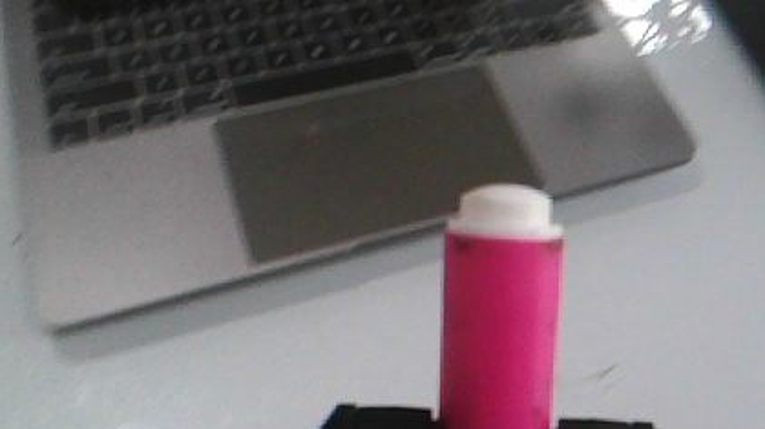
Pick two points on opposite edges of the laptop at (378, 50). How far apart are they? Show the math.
Real size ≈ 30.1 cm
Edge pixels: (11, 106), (609, 16)
Size in pixels = √((609 − 11)² + (106 − 16)²) = 605 px
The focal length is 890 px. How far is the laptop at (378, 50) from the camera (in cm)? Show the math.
Distance from the camera = focal length × real size / size in pixels = 890 × 30.1 / 605 = 44.3 cm
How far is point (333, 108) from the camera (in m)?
0.433
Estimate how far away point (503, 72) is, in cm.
45.9
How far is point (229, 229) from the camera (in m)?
0.388
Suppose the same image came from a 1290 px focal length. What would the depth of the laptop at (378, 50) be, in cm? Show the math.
Distance from the camera = focal length × real size / size in pixels = 1290 × 30.1 / 605 = 64.2 cm
